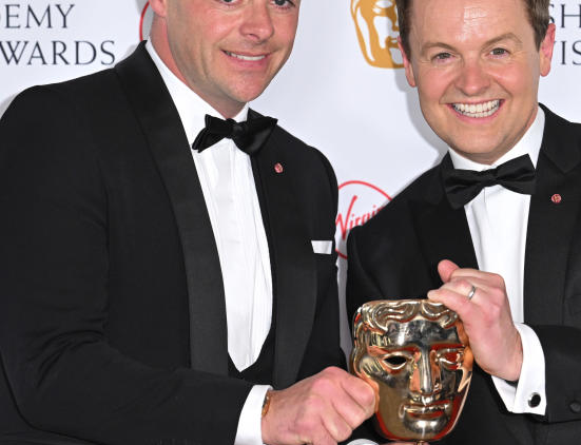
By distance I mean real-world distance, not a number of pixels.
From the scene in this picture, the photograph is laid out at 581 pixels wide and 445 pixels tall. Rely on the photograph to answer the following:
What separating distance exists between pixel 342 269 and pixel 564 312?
1.17m

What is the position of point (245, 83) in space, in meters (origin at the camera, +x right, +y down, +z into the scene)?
(-0.10, -0.31, 2.41)

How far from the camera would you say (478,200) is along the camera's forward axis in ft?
7.96

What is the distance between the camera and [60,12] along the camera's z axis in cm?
328

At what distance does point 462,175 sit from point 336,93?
100 centimetres

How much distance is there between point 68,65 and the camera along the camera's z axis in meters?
3.29

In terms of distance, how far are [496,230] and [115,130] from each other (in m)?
0.87

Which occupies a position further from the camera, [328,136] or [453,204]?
[328,136]

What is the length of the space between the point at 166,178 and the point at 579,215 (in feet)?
2.91

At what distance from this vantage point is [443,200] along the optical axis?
2.42m

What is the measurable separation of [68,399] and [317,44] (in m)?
1.58

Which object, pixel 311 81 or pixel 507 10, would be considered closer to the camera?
pixel 507 10

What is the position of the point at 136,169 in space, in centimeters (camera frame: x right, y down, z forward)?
(-32, -11, 223)

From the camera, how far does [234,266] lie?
238 cm

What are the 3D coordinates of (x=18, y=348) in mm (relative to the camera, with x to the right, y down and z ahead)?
(-533, 248, 2128)

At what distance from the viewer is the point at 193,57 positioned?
2.40 metres

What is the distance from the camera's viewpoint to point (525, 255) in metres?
2.22

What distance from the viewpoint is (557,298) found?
219 centimetres

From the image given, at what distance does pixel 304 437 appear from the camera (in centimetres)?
198

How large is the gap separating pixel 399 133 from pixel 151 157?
119 cm

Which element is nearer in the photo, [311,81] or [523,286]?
[523,286]

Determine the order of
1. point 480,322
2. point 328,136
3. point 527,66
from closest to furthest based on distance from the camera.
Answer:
1. point 480,322
2. point 527,66
3. point 328,136

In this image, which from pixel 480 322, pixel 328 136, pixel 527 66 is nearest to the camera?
pixel 480 322
